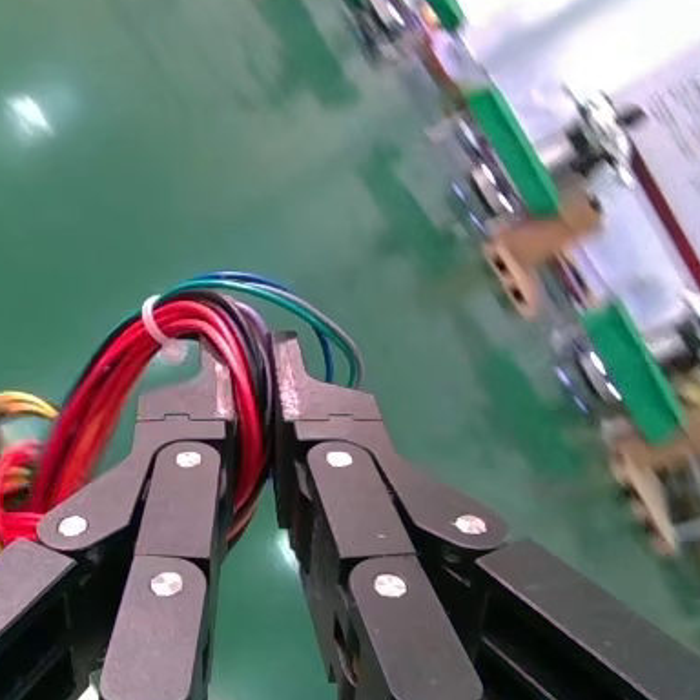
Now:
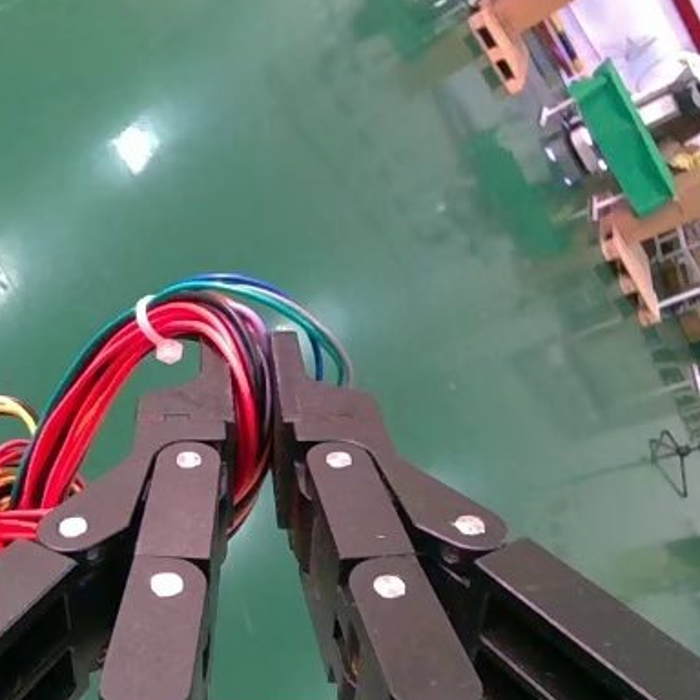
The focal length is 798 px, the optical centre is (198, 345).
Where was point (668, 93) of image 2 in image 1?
[674, 331]
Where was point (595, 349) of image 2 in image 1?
[608, 570]
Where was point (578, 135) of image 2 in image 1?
[588, 361]
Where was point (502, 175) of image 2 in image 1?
[515, 394]
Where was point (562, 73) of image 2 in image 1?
[574, 303]
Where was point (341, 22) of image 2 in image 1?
[365, 242]
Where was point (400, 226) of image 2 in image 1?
[412, 430]
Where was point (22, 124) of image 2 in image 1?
[79, 307]
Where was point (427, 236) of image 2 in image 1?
[439, 441]
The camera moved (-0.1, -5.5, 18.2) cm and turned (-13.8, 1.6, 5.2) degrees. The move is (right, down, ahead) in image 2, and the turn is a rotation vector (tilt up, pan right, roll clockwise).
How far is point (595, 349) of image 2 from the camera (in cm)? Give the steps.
Same point in image 1: (608, 570)
Lens distortion: small
Without the rotation = (608, 570) rotated by (13.8, -1.6, -5.2) degrees = (577, 336)
Shift in x = 577 - 595 = -18 px
Pixels from centre = 577 - 198 = 379 px
Depth = (focal length × move right - pixels from centre × move ahead) / shift = (798 × (-0.1) - 379 × 18.2) / (-18) = (-79.8 - 6897.8) / (-18) = -6977.6 / (-18) = 387.6 cm
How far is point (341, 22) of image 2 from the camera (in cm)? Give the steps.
Same point in image 1: (365, 242)
Lens distortion: small
Without the rotation = (365, 242) rotated by (13.8, -1.6, -5.2) degrees = (332, 23)
Shift in x = 332 - 341 = -9 px, too small to triangulate
Depth by eye ≈ 310.9 cm
